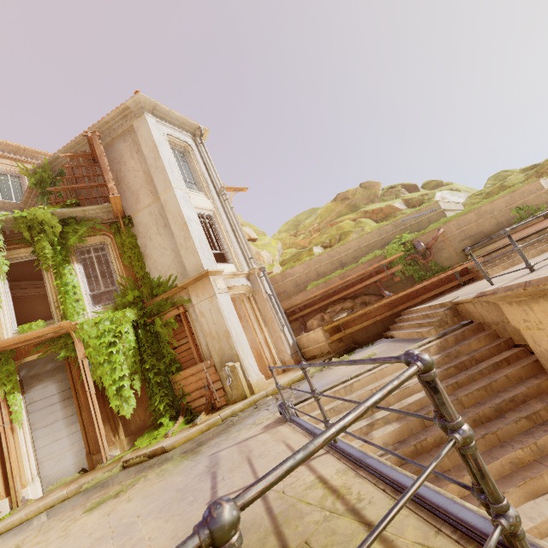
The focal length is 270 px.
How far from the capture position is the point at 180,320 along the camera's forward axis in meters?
10.3

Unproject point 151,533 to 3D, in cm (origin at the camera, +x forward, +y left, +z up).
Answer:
(314, 141, -298)

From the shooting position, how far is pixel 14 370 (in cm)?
848

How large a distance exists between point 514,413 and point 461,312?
2.87 m

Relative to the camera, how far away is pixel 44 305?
51.2 ft

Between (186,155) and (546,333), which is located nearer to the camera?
(546,333)

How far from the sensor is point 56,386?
29.5ft

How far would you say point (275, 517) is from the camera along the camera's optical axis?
7.97 feet

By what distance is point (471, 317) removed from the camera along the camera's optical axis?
657 centimetres

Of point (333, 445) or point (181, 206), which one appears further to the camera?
point (181, 206)

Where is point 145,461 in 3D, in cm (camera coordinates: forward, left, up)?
(708, 333, -486)

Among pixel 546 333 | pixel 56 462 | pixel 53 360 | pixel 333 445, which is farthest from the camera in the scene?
pixel 53 360

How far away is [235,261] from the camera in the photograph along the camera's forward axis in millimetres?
12250

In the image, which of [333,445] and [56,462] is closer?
[333,445]

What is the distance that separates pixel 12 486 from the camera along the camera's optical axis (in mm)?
7492

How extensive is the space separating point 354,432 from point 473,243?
1096cm

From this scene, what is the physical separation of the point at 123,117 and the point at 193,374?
11.3m

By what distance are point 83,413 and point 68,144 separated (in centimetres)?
1128

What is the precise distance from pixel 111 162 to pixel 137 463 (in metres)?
11.8

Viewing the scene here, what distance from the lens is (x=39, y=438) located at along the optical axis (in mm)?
8391

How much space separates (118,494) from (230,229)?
32.5ft

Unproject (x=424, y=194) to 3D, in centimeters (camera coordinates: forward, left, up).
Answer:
(2227, -1221, 644)

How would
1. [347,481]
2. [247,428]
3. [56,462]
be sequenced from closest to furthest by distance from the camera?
[347,481] < [247,428] < [56,462]
